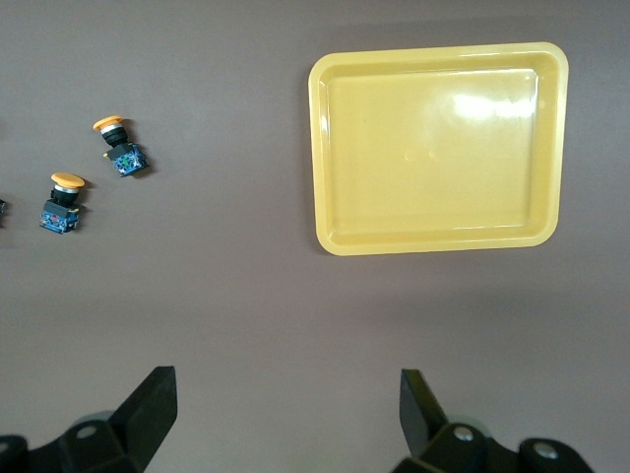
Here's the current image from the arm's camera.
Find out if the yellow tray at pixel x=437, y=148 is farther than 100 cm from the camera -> no
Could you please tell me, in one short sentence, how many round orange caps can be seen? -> Two round orange caps can be seen.
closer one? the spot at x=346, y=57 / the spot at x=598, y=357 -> spot at x=346, y=57
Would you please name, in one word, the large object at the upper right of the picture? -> Tray
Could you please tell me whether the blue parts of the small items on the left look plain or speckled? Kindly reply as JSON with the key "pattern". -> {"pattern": "speckled"}
